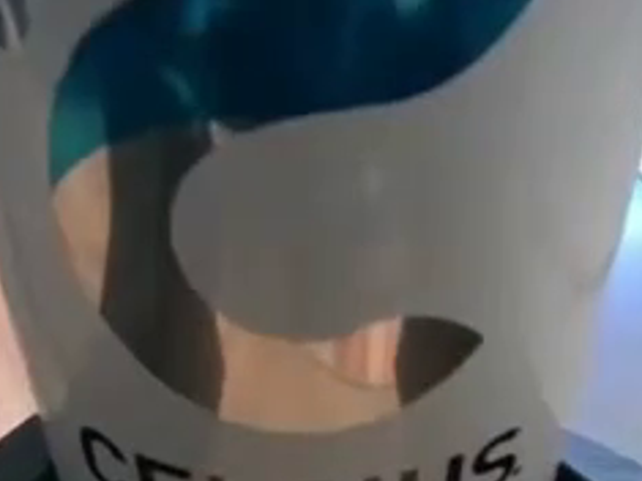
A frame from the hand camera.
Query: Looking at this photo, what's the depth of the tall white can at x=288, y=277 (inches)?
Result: roughly 2.3 inches
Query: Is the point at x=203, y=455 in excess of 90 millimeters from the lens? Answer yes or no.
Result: no
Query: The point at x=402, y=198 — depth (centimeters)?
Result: roughly 5.7 centimeters
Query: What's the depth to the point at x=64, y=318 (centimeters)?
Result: roughly 6.5 centimeters
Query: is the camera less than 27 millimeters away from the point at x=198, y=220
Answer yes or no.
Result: no
